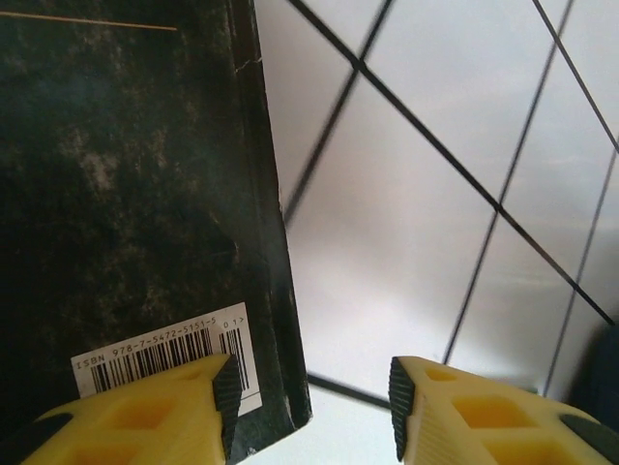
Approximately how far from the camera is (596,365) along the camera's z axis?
0.795 feet

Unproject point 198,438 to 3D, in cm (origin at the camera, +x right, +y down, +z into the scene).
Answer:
(-2.0, 3.7, 6.8)

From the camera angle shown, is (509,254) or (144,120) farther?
(509,254)

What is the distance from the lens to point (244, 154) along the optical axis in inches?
3.72

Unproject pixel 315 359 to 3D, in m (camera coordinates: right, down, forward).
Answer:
(0.003, 0.041, 0.126)

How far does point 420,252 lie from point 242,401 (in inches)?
3.50

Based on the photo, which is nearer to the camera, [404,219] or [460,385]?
[460,385]

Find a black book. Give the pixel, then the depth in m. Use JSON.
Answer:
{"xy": [125, 195], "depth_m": 0.079}

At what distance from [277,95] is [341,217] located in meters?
0.044

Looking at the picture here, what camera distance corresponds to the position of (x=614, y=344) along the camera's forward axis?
0.239m

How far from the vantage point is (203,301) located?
8.9cm

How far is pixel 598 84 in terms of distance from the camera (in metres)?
0.227

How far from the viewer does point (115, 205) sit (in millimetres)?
78

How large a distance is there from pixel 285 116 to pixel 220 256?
0.048m

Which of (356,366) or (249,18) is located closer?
(249,18)

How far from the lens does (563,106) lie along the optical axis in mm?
206

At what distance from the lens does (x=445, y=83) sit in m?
0.152

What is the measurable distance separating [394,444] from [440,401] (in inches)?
3.82
